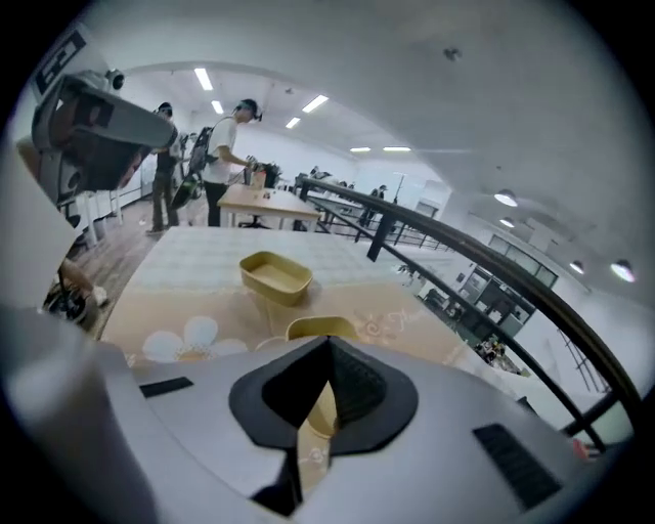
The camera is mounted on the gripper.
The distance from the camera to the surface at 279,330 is 26.0 centimeters.
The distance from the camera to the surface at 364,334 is 30.6 centimeters.
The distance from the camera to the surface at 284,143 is 523.3 centimeters.
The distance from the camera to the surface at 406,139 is 228.5 centimeters.
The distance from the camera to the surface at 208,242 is 43.0 centimeters.
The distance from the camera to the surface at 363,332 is 31.0 centimeters.
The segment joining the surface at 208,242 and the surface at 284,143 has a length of 677.5 centimeters.
